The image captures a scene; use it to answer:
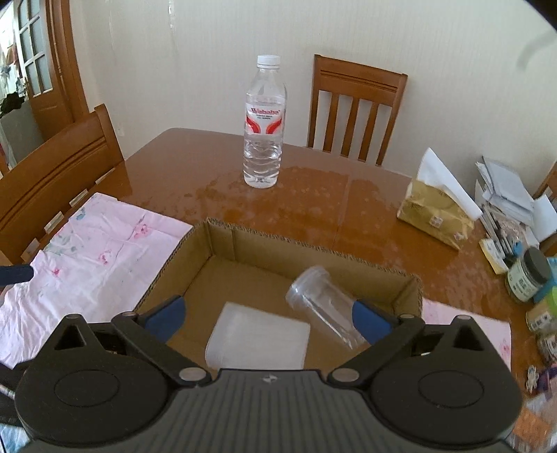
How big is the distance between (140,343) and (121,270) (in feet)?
0.972

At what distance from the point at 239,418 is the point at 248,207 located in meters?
0.379

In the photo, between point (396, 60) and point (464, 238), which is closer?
point (464, 238)

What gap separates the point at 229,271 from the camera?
0.312 meters

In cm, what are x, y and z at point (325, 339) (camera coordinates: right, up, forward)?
(6.0, -10.7, 25.9)

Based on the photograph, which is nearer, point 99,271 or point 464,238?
point 99,271

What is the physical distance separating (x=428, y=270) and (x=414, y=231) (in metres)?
0.079

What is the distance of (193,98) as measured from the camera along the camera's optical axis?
120.5 centimetres

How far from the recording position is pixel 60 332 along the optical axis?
0.206ft

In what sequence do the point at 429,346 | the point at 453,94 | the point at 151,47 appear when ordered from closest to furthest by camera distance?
the point at 429,346, the point at 453,94, the point at 151,47

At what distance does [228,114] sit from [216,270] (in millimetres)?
1147

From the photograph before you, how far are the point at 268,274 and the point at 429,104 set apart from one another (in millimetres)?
1063

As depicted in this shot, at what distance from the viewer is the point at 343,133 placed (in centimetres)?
104.9

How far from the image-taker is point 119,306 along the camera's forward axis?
27.9 centimetres

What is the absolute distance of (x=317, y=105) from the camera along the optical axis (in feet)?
3.223

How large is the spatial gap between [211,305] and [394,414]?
261 mm

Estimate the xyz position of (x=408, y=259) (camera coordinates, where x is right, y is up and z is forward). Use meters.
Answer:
(0.208, -0.030, 0.348)

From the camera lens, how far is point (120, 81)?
1.219 meters

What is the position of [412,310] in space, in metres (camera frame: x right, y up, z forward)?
(0.144, -0.072, 0.226)

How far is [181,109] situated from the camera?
1.278 meters

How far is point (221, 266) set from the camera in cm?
31.6

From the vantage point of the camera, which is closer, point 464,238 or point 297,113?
point 464,238

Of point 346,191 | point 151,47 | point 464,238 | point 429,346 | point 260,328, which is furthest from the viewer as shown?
point 151,47
